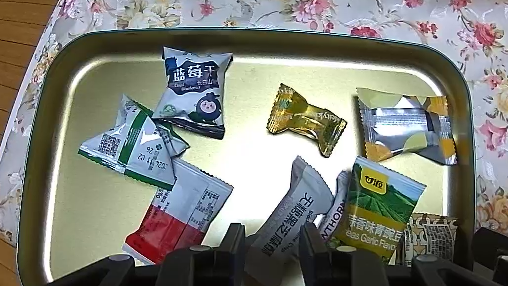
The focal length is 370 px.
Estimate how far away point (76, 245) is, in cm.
22.9
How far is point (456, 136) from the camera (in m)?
0.23
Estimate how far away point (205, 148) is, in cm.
24.7
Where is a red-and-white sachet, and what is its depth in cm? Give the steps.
Position in the image: (175, 219)
Opposite edges: (150, 202), (204, 235)
Apparent size = √((204 − 150)² + (235 − 202)²) = 63 px
Actual size ≈ 4.0 cm
Distance = focal length × actual size / apparent size = 370 × 4.0 / 63 = 23.5 cm
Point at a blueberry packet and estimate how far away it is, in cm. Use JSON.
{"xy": [195, 91], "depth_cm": 23.4}
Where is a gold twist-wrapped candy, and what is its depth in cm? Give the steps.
Position in the image: (305, 120)
Opposite edges: (272, 106), (338, 139)
Apparent size = √((338 − 272)² + (139 − 106)²) = 74 px
Actual size ≈ 4.9 cm
Distance = focal length × actual size / apparent size = 370 × 4.9 / 74 = 24.5 cm
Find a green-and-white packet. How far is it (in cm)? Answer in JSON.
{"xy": [131, 145], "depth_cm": 21.2}
